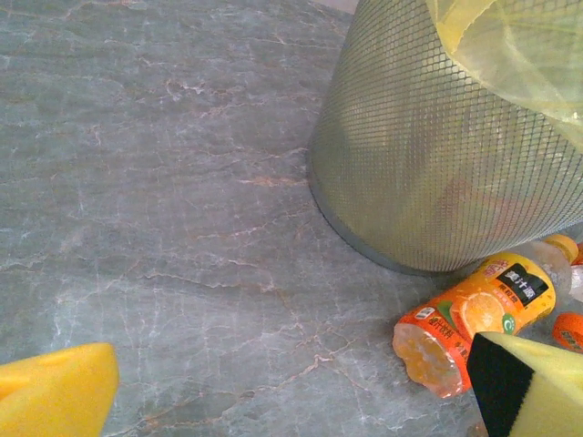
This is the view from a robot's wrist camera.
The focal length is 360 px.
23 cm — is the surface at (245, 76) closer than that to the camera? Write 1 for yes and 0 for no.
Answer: 0
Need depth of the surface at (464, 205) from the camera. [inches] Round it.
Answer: Its depth is about 9 in.
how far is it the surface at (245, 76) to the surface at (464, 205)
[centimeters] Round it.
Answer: Best guess: 28 cm.
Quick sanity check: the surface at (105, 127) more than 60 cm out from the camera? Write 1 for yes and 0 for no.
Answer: 0
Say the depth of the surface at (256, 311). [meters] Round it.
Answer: Maybe 0.28 m.
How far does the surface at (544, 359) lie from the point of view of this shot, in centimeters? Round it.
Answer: 7 cm or so.
